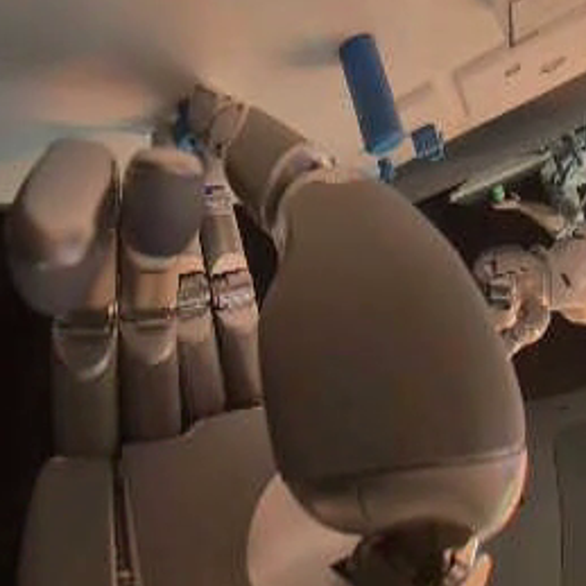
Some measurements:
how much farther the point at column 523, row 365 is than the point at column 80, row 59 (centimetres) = 236.5
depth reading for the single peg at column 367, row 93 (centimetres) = 9.9
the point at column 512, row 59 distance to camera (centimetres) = 14.7
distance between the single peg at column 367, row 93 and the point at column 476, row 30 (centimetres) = 9.3
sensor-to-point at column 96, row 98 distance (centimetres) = 9.1
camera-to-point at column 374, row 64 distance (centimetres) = 9.9
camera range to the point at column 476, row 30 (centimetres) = 12.2
